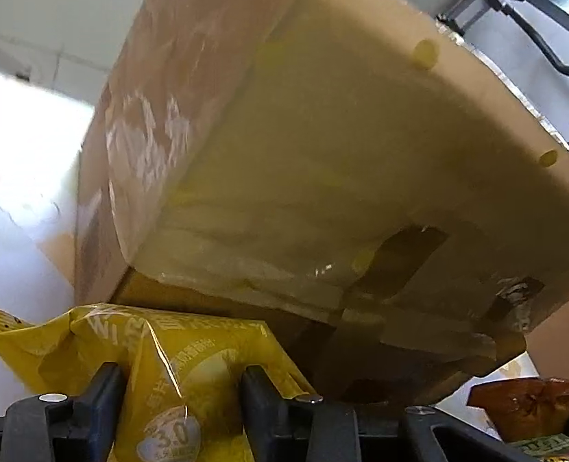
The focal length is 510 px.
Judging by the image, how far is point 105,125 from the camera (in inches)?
11.63

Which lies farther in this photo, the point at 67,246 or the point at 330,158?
the point at 67,246

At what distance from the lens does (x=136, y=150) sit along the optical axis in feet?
0.728

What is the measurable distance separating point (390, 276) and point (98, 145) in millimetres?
198

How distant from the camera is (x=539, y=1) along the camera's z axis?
1497 millimetres

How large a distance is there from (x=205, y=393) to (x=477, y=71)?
142 millimetres

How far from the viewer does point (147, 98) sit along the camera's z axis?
22.8 centimetres

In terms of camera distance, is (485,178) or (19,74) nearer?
(485,178)

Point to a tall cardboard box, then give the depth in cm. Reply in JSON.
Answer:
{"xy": [299, 148], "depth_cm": 17.2}

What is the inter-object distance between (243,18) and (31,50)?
1507 millimetres

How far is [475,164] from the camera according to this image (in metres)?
0.197

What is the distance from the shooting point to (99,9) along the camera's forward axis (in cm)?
139.9

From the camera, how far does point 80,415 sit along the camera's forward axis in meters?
0.097

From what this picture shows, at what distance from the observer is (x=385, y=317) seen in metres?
0.249

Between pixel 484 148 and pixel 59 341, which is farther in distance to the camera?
pixel 484 148

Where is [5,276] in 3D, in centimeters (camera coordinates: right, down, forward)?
(-15.1, 2.4, 24.8)

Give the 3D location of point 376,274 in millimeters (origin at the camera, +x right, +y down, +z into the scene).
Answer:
(42, 19, 229)

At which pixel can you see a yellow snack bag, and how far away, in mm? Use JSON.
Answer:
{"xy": [168, 408], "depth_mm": 120}

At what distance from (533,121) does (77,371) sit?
0.647ft

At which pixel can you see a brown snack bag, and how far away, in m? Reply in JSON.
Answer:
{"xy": [552, 402], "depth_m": 0.264}
